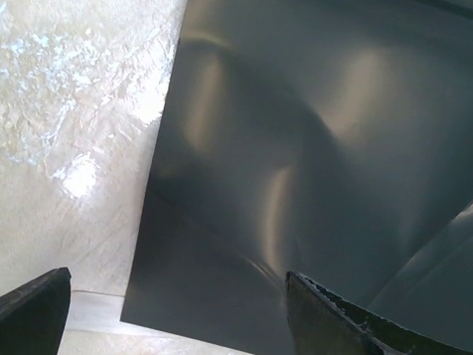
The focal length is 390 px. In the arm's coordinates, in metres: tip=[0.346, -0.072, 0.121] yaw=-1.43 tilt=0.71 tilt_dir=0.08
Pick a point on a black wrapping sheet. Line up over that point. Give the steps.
Black wrapping sheet: pixel (334, 141)
Going straight down, the gripper lands at: (173, 231)
Gap right in the image ≈ 0.105 m
Gap up in the image ≈ 0.059 m
Image right, in the arm's axes = (cos(yaw), sin(yaw)) = (cos(-1.43), sin(-1.43)) = (0.140, -0.990)
Image up, in the arm's axes = (-sin(yaw), cos(yaw)) = (0.990, 0.140)
Move = gap right × image right + gap up × image up = 0.105 × (0.140, -0.990) + 0.059 × (0.990, 0.140) = (0.073, -0.096) m
Target = tip + move = (0.346, -0.072) + (0.073, -0.096) = (0.419, -0.168) m
Length of the move = √(0.073² + (-0.096)²) = 0.121 m
Lined up before the move (within 0.02 m)? 0.121 ≥ 0.02, so no
